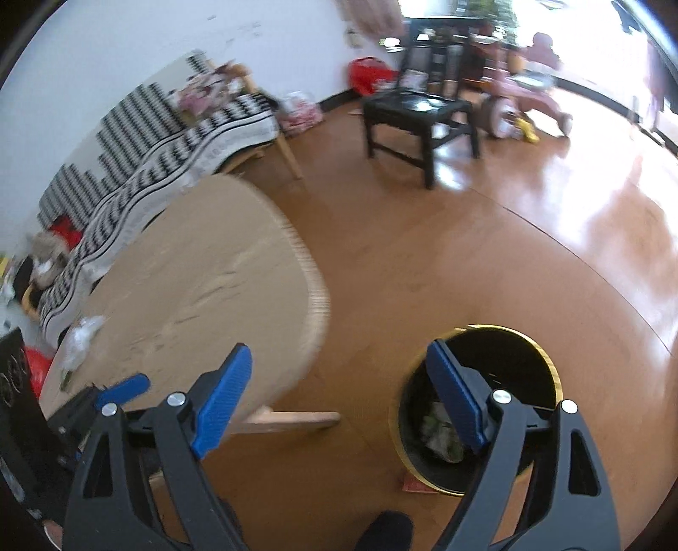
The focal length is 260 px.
sensor-to-point [326, 372] distance: 63 centimetres.
point [479, 265] depth value: 66 centimetres.
point [331, 161] observed depth: 121 centimetres.
camera range to point [311, 402]: 59 centimetres.
